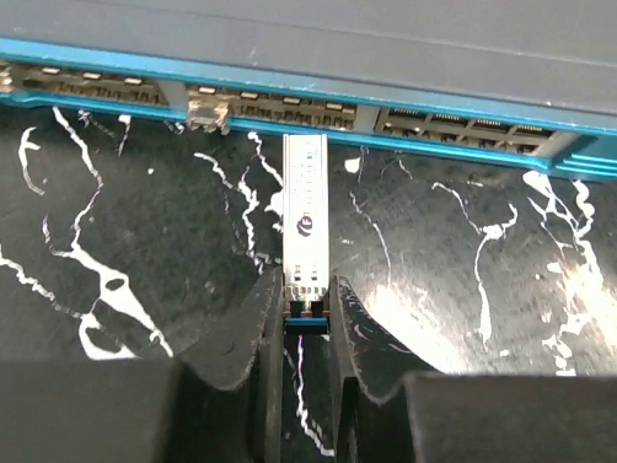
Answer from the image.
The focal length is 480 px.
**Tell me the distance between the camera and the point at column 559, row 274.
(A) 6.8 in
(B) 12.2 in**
(A)

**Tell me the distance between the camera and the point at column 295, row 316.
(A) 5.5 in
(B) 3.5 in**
(A)

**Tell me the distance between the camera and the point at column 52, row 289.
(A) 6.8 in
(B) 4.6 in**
(A)

